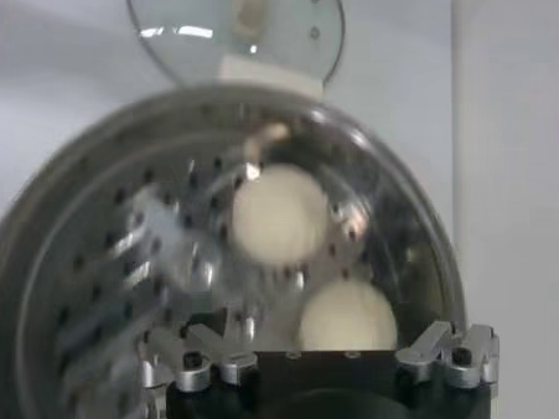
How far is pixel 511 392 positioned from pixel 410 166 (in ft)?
0.980

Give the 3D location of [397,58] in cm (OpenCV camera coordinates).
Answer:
(17.1, -21.7, 58.8)

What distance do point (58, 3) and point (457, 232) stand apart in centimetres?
57.2

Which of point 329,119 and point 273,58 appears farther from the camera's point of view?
point 273,58

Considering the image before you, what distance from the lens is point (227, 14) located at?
52.7 centimetres

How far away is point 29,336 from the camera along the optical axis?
0.835 feet

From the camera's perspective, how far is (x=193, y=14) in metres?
0.513

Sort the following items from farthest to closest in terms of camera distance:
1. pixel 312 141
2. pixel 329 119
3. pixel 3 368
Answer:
pixel 312 141
pixel 329 119
pixel 3 368

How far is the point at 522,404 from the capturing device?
16.89 inches

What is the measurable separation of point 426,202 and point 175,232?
0.187 metres

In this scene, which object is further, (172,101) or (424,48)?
(424,48)

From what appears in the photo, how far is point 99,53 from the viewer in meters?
0.474

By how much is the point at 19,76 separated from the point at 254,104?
1.038 ft

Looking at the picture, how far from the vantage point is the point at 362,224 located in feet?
1.124

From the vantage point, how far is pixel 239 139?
33.5cm

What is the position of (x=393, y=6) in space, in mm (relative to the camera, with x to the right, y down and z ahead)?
(171, -303, 609)

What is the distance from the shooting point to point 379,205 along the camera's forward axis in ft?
1.068
